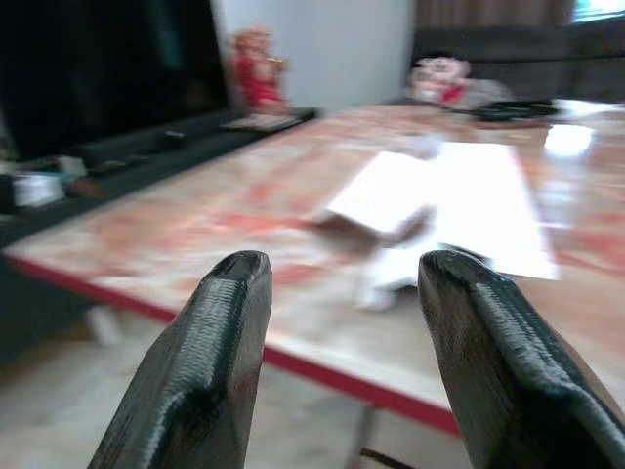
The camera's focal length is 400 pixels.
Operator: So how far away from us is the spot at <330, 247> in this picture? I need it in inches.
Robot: 14.0 in
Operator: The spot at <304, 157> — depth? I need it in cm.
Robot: 64.6 cm
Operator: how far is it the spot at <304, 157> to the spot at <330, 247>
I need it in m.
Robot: 0.321 m
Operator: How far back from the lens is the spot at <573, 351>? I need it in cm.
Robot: 6.1 cm
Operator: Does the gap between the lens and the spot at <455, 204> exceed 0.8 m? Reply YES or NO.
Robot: NO
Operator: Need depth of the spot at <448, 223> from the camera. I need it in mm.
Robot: 301 mm
